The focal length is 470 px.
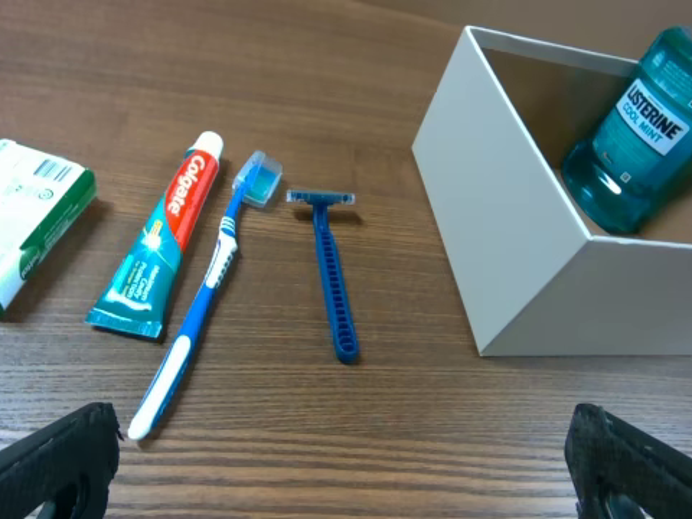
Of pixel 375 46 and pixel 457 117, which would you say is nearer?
pixel 457 117

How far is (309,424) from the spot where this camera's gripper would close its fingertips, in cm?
13.1

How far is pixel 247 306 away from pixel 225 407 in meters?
0.056

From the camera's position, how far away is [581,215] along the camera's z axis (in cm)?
37.5

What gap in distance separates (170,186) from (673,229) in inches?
13.96

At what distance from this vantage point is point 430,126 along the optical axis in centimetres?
34.3

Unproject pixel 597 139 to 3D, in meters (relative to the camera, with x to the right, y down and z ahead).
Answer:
(0.193, -0.092, 0.356)

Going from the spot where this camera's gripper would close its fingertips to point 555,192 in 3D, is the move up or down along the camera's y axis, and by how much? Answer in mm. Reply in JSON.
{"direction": "up", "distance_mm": 64}

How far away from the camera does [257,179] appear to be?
297 mm

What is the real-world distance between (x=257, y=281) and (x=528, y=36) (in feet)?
1.739

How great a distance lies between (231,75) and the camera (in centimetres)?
38.5

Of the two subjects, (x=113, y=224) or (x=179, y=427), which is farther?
(x=113, y=224)

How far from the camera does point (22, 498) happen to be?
6.8 cm

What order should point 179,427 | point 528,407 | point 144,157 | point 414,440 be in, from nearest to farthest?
point 179,427
point 414,440
point 528,407
point 144,157

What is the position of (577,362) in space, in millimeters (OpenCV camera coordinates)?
(139, 62, 279)

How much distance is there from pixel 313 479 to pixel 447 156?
0.215 metres

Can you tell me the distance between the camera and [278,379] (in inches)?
8.96

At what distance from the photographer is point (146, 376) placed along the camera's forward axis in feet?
0.700

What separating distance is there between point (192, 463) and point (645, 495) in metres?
0.173

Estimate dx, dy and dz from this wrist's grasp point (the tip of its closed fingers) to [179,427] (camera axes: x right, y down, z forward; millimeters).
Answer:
(-72, 39, 108)

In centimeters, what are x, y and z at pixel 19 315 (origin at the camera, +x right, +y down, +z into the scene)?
(-15.3, 2.6, 21.7)

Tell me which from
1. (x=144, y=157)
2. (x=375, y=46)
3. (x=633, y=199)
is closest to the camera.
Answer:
(x=144, y=157)

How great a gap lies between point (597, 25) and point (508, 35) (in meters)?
0.387

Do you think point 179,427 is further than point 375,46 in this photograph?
No

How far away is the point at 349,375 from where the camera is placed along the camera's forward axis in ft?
0.782

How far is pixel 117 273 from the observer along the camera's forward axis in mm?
230

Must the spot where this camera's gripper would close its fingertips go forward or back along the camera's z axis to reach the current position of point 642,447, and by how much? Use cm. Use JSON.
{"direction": "back", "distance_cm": 2.3}
